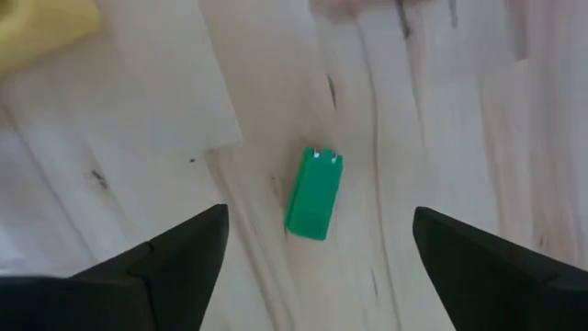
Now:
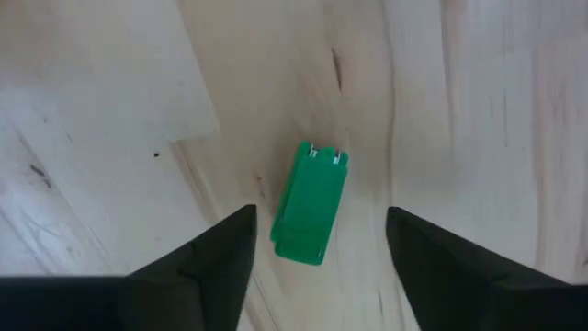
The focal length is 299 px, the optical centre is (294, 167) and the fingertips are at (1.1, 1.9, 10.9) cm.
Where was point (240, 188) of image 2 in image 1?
[257, 186]
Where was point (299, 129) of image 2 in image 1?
[304, 138]
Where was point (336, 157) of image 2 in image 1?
[334, 158]
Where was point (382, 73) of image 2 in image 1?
[366, 94]
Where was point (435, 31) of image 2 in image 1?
[404, 64]
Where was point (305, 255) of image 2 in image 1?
[311, 232]
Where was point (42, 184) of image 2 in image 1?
[99, 186]
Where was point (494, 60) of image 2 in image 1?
[450, 84]
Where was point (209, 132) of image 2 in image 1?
[234, 143]
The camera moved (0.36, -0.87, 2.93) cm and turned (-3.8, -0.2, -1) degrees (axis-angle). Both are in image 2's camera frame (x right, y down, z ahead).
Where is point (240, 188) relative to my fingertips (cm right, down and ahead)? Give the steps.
Same point in image 1: (257, 186)
Lens distortion: small
Without the rotation = (257, 186) rotated by (3.8, 0.2, 1) degrees = (258, 166)
Disparity in y = 166 − 188 = -22 px
Pixels from centre = 166 − 167 = -1 px
Depth = (focal length × move down − pixels from centre × move ahead) ÷ disparity = (299 × (-0.87) − (-1) × 2.93) ÷ (-22) = (-260.13 − (-2.93)) ÷ (-22) = -257.2 ÷ (-22) = 11.7 cm
Right of the camera = (x − centre x) × depth ÷ focal length = (240 − 294) × 11.7 ÷ 299 = -2.1 cm
Down from the camera = (y − centre y) × depth ÷ focal length = (188 − 167) × 11.7 ÷ 299 = 0.8 cm
From the fingertips = (right, down, depth) − fingertips = (-2.1, 0.8, 11.7) − (1.1, 1.9, 10.9) = (-3.2, -1.1, 0.8) cm
Between the fingers? maybe
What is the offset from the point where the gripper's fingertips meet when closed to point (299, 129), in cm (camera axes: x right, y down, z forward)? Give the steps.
Same point in image 1: (304, 138)
Lens distortion: small
Without the rotation = (304, 138) rotated by (3.8, 0.2, 1) degrees = (306, 118)
Disparity in y = 118 − 129 = -11 px
Pixels from centre = 118 − 167 = -49 px
Depth = (focal length × move down − pixels from centre × move ahead) ÷ disparity = (299 × (-0.87) − (-49) × 2.93) ÷ (-11) = (-260.13 − (-143.57)) ÷ (-11) = -116.56 ÷ (-11) = 10.6 cm
Right of the camera = (x − centre x) × depth ÷ focal length = (299 − 294) × 10.6 ÷ 299 = 0.2 cm
Down from the camera = (y − centre y) × depth ÷ focal length = (129 − 167) × 10.6 ÷ 299 = -1.3 cm
From the fingertips = (right, down, depth) − fingertips = (0.2, -1.3, 10.6) − (1.1, 1.9, 10.9) = (-0.9, -3.2, -0.3) cm
Between the fingers? no
